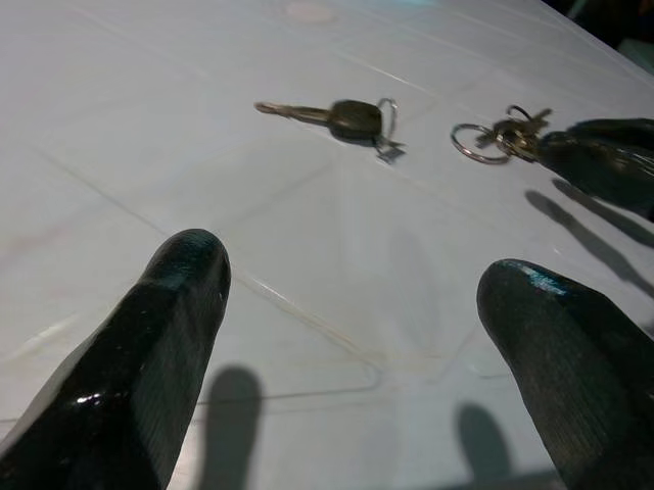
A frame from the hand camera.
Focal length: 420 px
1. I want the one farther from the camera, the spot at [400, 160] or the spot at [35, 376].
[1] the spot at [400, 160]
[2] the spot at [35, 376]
1
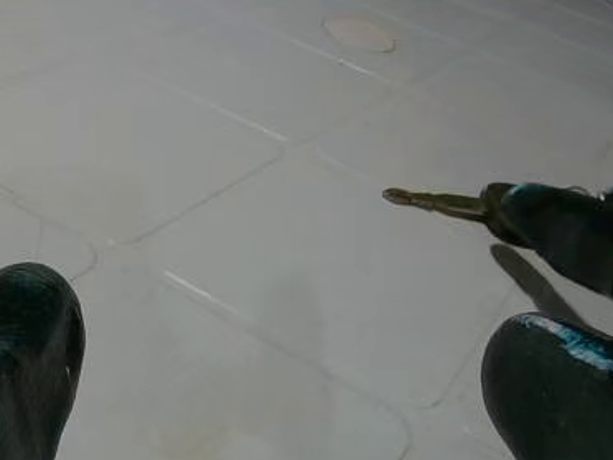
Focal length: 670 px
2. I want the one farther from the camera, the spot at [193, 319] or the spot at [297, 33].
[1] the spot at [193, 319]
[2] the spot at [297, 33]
2
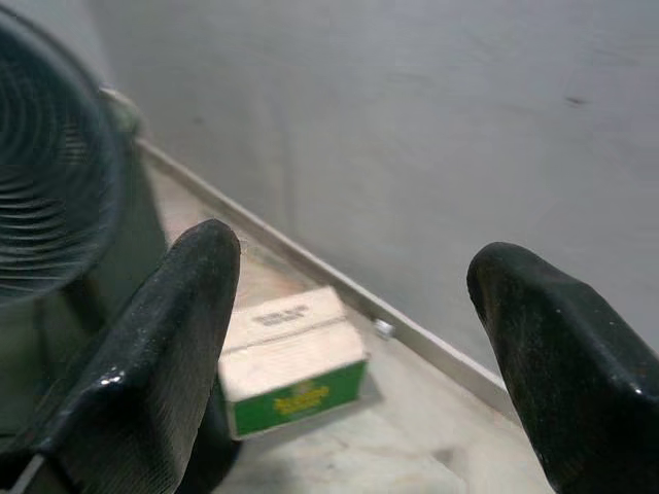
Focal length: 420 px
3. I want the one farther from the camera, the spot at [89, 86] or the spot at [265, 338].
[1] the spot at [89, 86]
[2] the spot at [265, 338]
2
